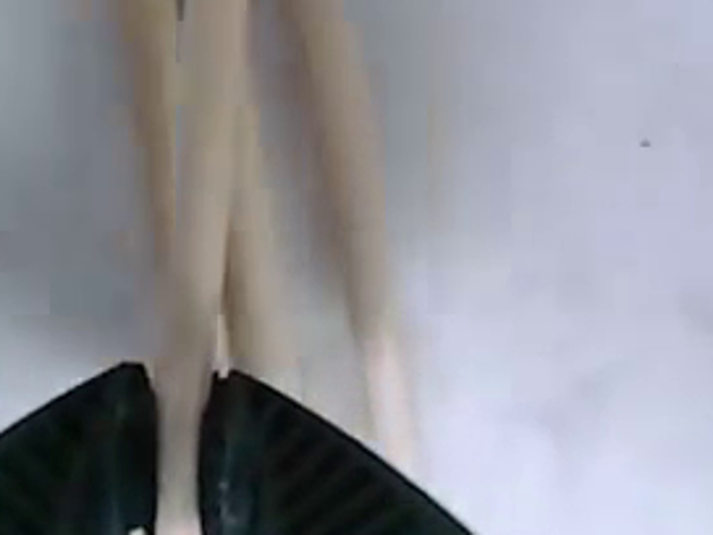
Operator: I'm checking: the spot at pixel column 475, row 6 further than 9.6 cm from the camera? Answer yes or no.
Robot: yes
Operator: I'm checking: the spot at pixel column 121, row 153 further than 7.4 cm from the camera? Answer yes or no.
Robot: yes
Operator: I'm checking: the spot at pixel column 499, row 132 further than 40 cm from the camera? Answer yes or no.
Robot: no
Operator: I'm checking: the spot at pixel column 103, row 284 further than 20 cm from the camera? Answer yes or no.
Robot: no
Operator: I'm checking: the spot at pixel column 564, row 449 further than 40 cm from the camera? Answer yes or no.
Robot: no
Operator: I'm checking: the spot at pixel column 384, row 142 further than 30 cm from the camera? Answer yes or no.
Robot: no
